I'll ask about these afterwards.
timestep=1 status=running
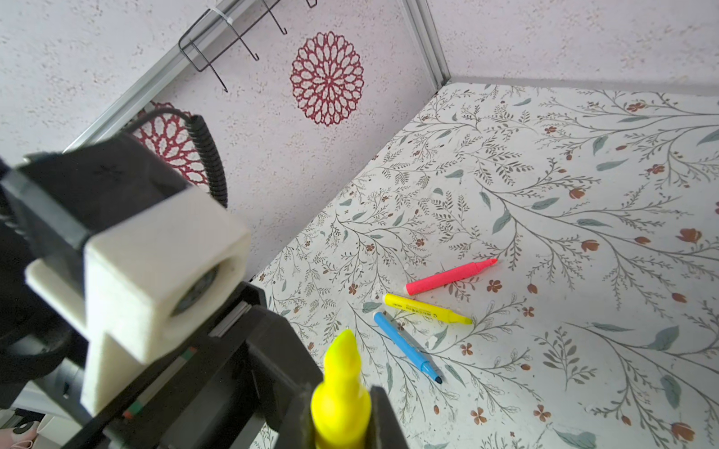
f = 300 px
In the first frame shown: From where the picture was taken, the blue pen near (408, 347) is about 367 millimeters away.
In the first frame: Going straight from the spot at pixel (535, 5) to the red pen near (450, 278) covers 436 millimeters.
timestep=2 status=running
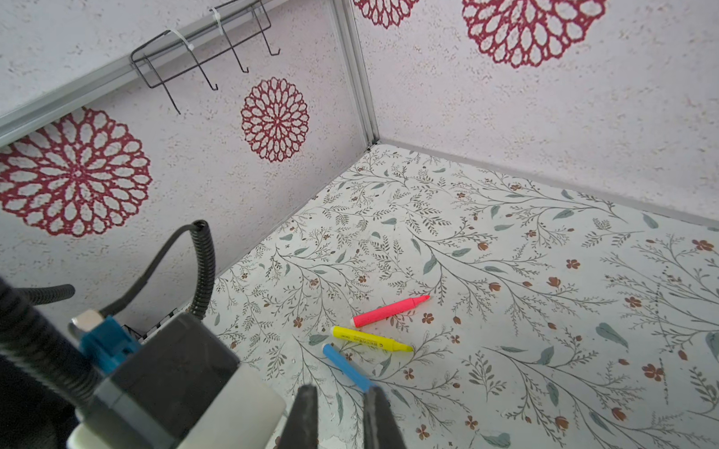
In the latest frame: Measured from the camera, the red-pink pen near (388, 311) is 450 millimeters away.
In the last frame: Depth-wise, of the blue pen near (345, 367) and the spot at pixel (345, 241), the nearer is the blue pen near (345, 367).
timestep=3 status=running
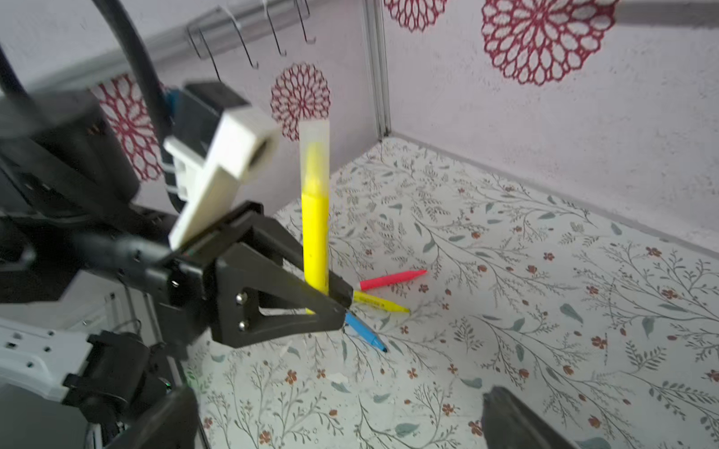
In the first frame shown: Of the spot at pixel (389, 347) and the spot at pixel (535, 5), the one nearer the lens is the spot at pixel (389, 347).
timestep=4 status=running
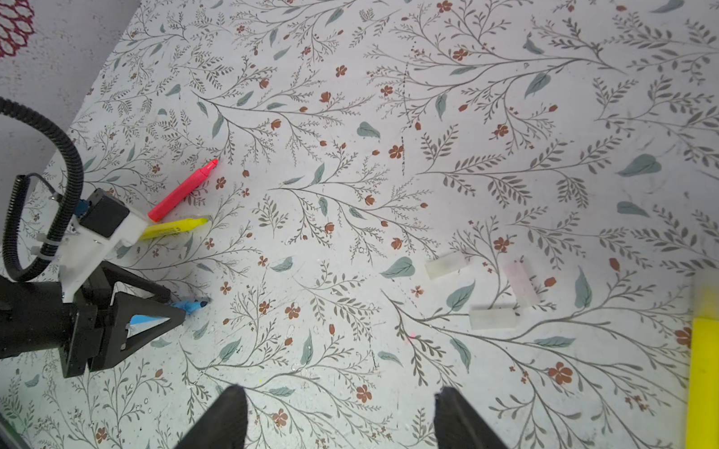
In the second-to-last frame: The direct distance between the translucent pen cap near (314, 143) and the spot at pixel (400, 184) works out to 588 millimeters.
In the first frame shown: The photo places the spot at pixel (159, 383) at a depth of 108 millimeters.
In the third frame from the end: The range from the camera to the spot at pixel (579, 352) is 362 millimeters.
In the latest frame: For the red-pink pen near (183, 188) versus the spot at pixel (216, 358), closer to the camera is the spot at pixel (216, 358).
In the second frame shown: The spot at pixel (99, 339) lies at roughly 85 millimeters from the camera.
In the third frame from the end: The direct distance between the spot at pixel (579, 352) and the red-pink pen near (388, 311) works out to 229 millimeters.
